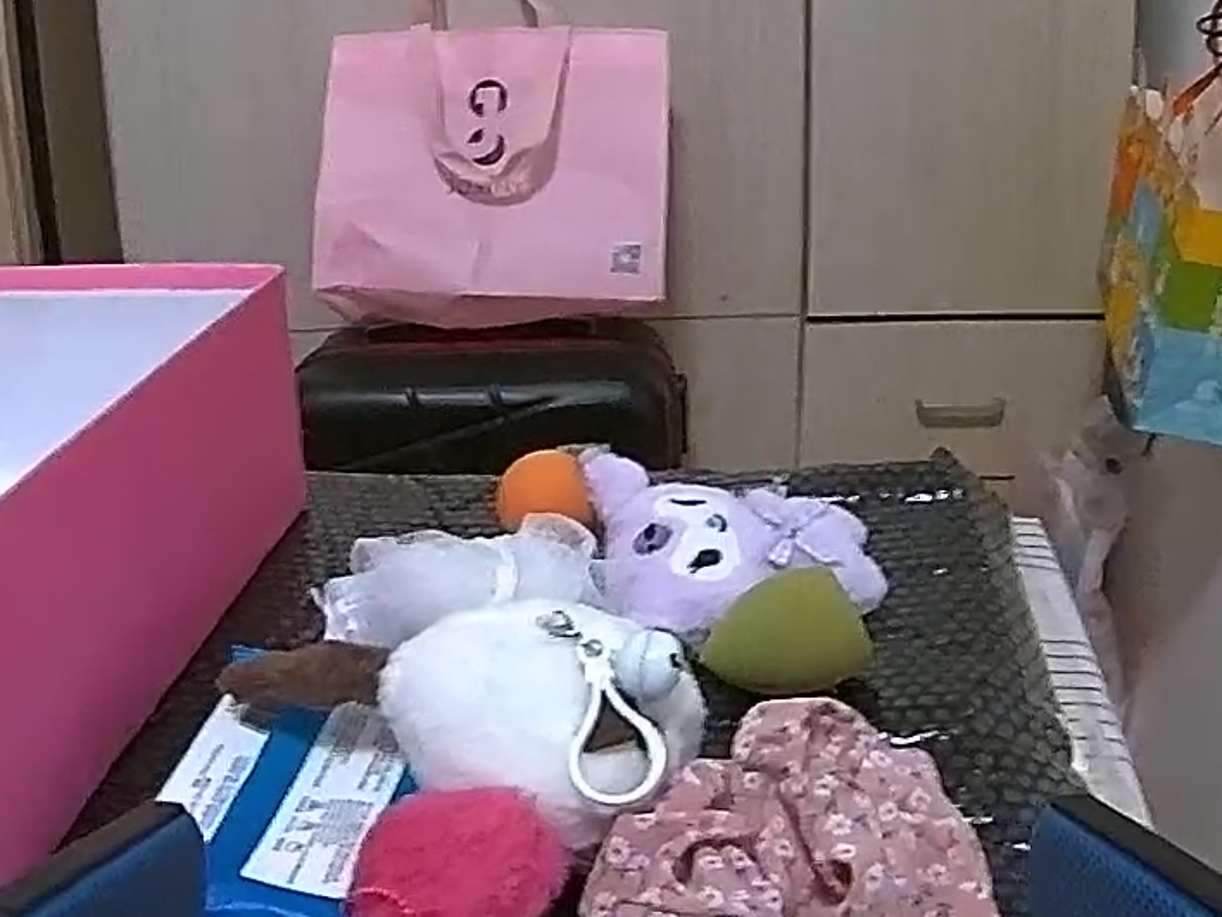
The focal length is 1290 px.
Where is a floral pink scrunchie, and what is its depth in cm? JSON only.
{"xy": [806, 855], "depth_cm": 30.2}
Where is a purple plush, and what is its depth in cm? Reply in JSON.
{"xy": [720, 527], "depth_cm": 44.9}
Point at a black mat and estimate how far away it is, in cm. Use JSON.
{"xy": [944, 536], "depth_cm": 50.4}
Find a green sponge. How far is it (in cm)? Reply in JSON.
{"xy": [789, 631], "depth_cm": 40.2}
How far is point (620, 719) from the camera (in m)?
0.327
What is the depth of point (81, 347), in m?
0.544
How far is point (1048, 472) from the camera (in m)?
1.300
